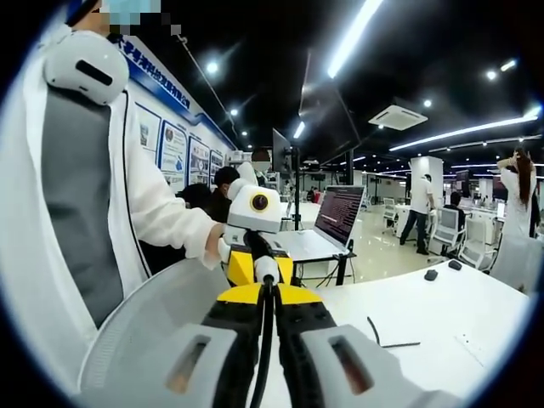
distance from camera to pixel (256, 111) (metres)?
Maybe 3.455 metres.
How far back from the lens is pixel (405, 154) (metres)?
Pixel (405, 154) sits about 4.506 metres away.
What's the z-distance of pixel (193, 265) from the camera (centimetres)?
Looks like 35.3 centimetres.
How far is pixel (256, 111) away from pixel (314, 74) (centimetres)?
Somewhere around 337.9 centimetres.
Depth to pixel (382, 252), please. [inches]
Maybe 111.4 inches.
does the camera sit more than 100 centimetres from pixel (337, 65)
Yes
